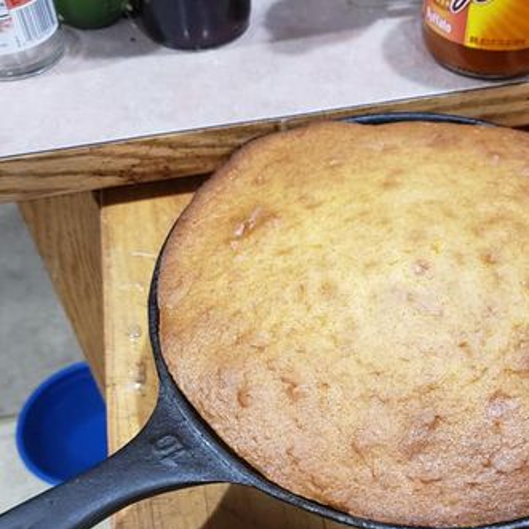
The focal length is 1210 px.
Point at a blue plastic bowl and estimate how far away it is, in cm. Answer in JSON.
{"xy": [63, 425], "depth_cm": 134.9}
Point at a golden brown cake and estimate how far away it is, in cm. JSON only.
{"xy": [427, 320], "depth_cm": 65.0}
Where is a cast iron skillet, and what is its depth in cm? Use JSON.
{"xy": [163, 472], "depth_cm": 61.9}
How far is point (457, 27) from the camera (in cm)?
75.6
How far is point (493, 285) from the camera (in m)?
0.658
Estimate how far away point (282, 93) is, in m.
0.792
